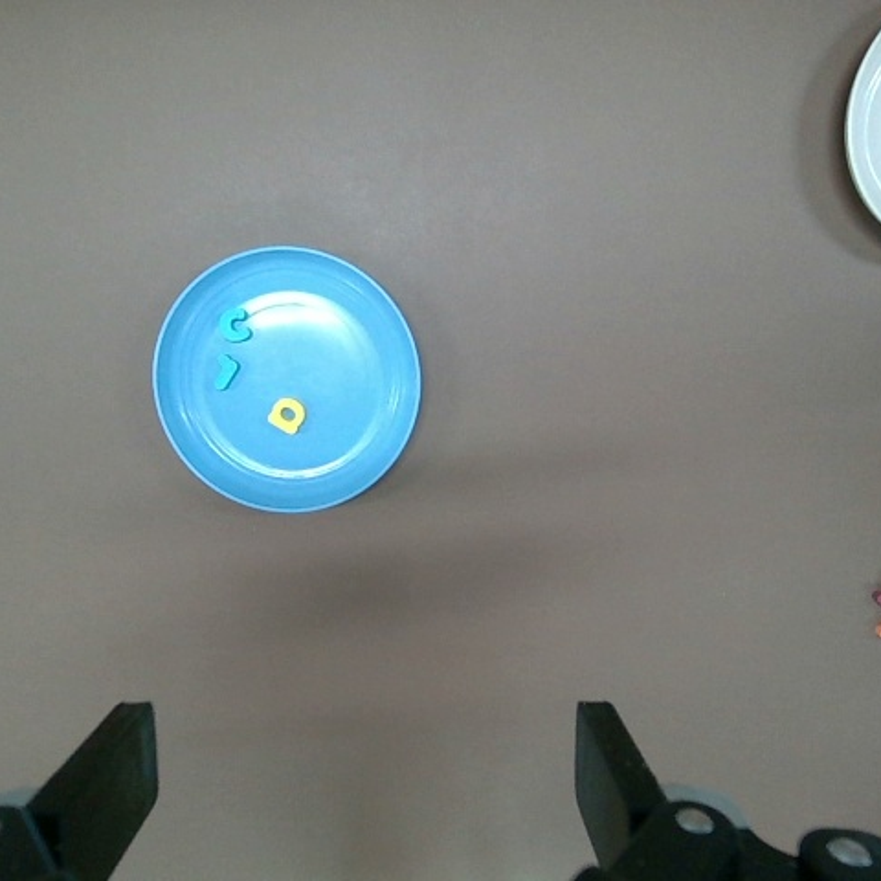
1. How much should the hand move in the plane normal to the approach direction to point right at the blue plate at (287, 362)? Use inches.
left by 3, up by 4
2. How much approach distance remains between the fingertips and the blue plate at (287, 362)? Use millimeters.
390
